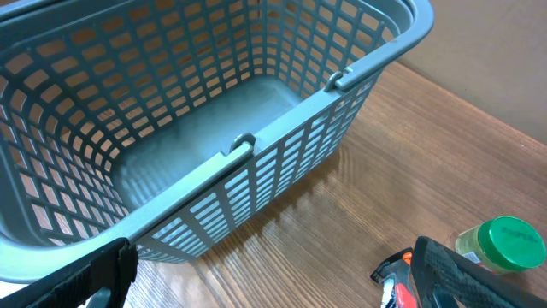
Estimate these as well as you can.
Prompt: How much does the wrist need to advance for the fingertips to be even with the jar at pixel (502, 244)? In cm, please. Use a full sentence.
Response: Along the tool axis, the jar at pixel (502, 244) sits beyond the tool tip by 19.4 centimeters.

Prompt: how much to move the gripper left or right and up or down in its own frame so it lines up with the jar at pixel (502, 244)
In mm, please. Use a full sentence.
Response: In the gripper frame, pointing the fingers straight at the jar at pixel (502, 244) calls for a shift of 292 millimeters right and 184 millimeters down.

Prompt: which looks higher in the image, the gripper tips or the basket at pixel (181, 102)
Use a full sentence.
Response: The basket at pixel (181, 102) is higher in the image.

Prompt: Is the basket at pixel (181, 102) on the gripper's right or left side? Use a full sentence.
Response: The lateral correction needed for the basket at pixel (181, 102) is to the left.

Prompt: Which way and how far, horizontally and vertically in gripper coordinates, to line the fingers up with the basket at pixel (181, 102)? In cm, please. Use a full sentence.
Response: To line the gripper up with the basket at pixel (181, 102) in its own frame, it should move 16.4 centimeters left and 6.0 centimeters down.

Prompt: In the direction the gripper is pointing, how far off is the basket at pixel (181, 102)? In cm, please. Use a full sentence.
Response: In the gripper's forward direction, the gap from the tips to the basket at pixel (181, 102) measures 40.9 centimeters.

